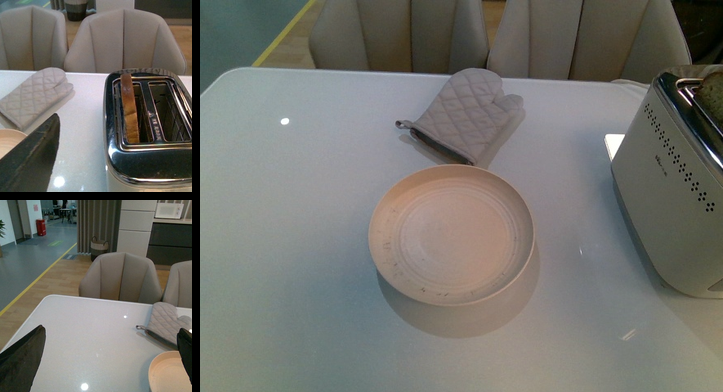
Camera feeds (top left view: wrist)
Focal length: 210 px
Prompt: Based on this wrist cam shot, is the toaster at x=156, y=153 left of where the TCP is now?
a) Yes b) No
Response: b)

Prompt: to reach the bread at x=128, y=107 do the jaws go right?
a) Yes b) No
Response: a)

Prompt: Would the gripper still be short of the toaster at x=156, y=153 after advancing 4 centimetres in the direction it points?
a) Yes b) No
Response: a)

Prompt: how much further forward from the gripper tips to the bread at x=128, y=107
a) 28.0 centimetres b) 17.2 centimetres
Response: b)

